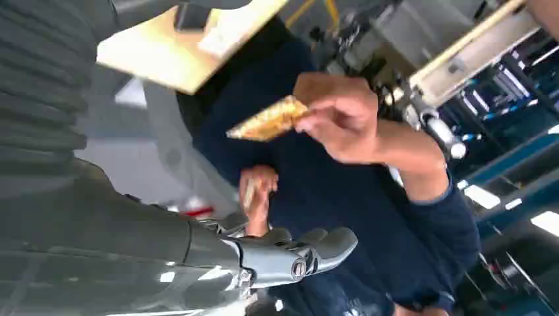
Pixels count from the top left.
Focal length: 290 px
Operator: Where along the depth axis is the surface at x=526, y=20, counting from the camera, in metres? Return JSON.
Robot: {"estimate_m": 2.337}
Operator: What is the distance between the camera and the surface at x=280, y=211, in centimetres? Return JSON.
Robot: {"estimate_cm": 62.4}
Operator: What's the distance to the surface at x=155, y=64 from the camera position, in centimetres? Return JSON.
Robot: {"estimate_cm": 48.7}
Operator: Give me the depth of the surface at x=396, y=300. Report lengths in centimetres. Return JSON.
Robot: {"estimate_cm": 58.6}
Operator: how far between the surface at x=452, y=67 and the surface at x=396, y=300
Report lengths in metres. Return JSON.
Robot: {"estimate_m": 2.648}
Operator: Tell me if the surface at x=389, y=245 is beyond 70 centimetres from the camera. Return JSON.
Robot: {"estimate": false}
